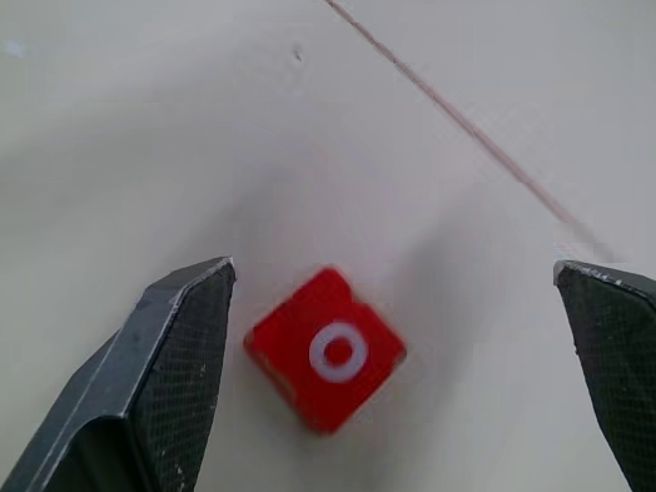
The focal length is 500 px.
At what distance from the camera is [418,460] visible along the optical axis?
12.3cm

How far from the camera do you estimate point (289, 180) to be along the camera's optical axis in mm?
145

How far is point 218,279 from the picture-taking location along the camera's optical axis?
0.091 metres

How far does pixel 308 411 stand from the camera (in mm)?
113

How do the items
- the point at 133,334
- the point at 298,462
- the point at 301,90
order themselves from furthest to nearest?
the point at 301,90, the point at 298,462, the point at 133,334

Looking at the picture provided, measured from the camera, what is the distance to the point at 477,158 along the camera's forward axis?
17.5cm

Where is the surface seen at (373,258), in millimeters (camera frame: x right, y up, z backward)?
(13, -4, -143)

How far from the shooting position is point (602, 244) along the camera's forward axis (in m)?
0.176

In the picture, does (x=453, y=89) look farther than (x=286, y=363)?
Yes

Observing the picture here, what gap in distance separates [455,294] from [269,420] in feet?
0.212

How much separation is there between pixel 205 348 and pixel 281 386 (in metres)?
0.038

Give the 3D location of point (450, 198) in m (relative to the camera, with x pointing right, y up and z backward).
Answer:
(0.040, 0.016, -0.163)

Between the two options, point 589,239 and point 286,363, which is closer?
point 286,363

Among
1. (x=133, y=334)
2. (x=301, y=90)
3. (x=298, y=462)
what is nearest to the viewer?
(x=133, y=334)

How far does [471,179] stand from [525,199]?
0.021 meters

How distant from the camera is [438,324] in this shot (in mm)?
140

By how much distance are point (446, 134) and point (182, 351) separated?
5.22 inches

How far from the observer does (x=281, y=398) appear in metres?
0.120

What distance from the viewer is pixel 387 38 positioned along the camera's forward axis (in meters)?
0.184

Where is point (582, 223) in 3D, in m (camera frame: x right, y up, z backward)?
(0.090, 0.008, -0.178)

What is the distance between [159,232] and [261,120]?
49 millimetres

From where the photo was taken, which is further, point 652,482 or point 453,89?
point 453,89
